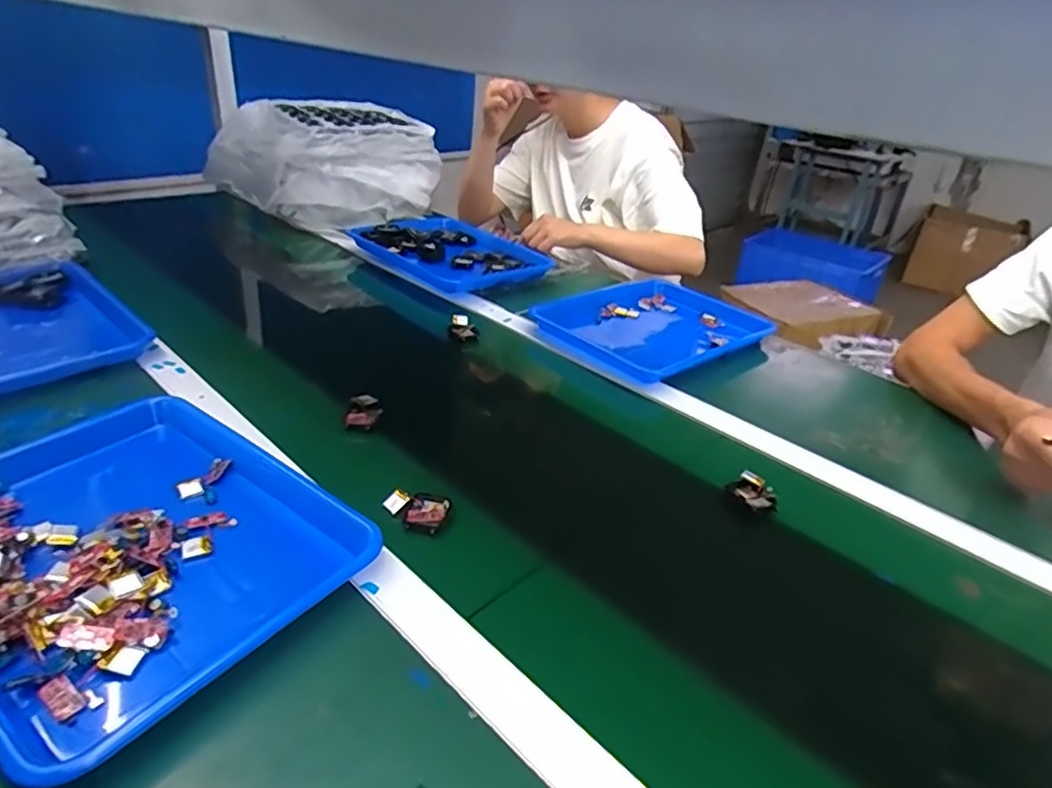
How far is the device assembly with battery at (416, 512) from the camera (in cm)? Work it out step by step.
Edge pixels: (383, 501), (448, 518)
True span ≈ 6.0 cm
Span in pixels = √((448 − 383)² + (518 − 501)²) = 67 px
Focal length ≈ 630 px
Distance from the camera = focal length × true span ÷ span in pixels = 630 × 6.0 ÷ 67 = 56.4 cm
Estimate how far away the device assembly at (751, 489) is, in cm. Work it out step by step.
Edge pixels: (733, 480), (775, 510)
True span ≈ 5.1 cm
Span in pixels = √((775 − 733)² + (510 − 480)²) = 52 px
Distance from the camera = focal length × true span ÷ span in pixels = 630 × 5.1 ÷ 52 = 61.8 cm
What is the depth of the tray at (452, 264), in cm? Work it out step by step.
Edge pixels: (346, 231), (555, 266)
True span ≈ 38.7 cm
Span in pixels = √((555 − 346)² + (266 − 231)²) = 212 px
Distance from the camera = focal length × true span ÷ span in pixels = 630 × 38.7 ÷ 212 = 115.0 cm
